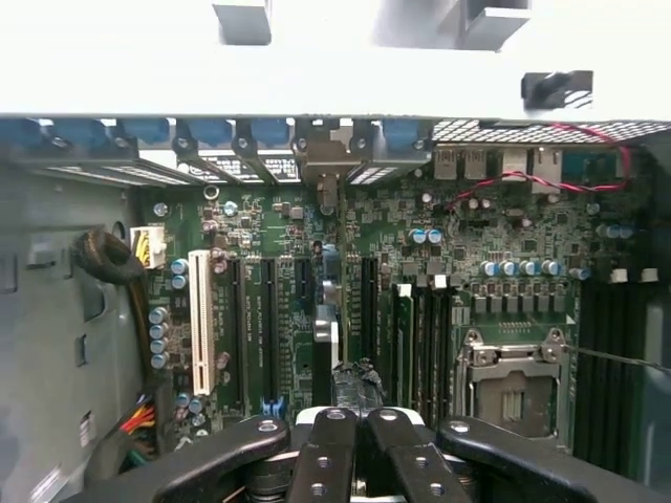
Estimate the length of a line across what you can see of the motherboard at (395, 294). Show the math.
Physical span ≈ 27.3 cm
Opposite edges: (150, 288), (579, 300)
Span in pixels = √((579 − 150)² + (300 − 288)²) = 429 px
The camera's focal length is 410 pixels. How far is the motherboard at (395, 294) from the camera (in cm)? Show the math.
Distance = focal length × physical span / span in pixels = 410 × 27.3 / 429 = 26.1 cm
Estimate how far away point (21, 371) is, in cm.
15.4
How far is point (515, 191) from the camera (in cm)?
25.7
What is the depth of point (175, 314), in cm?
25.2
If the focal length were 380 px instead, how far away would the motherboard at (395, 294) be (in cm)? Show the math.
Distance = focal length × physical span / span in pixels = 380 × 27.3 / 429 = 24.2 cm
